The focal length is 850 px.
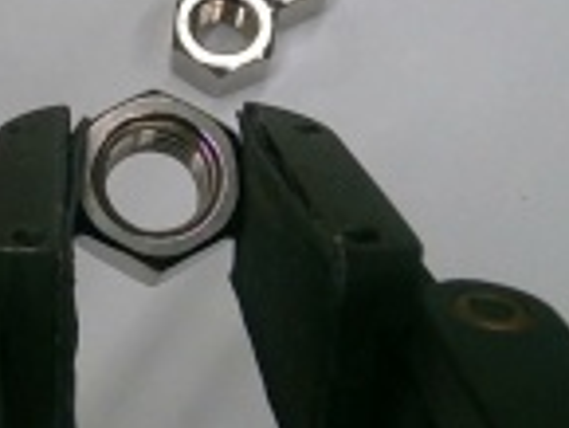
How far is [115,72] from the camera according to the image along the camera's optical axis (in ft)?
0.59

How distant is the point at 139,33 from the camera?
0.603 ft

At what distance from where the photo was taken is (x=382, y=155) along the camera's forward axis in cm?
18.5

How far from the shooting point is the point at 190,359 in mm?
165

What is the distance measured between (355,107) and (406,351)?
0.12 metres

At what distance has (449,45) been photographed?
0.20 metres

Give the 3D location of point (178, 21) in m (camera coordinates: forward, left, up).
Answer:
(0.176, 0.022, 0.040)

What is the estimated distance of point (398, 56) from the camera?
19.2 centimetres

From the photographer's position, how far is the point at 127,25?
0.603 ft

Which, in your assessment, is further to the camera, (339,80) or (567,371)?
(339,80)

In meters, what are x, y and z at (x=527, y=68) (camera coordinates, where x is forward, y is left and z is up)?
(0.196, -0.050, 0.031)

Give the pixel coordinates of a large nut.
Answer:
(155, 186)

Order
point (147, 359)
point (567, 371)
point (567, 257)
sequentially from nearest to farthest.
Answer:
1. point (567, 371)
2. point (147, 359)
3. point (567, 257)

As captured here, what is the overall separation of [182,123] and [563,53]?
5.04 inches

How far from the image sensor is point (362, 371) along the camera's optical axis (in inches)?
2.80

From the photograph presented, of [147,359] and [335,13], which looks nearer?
[147,359]
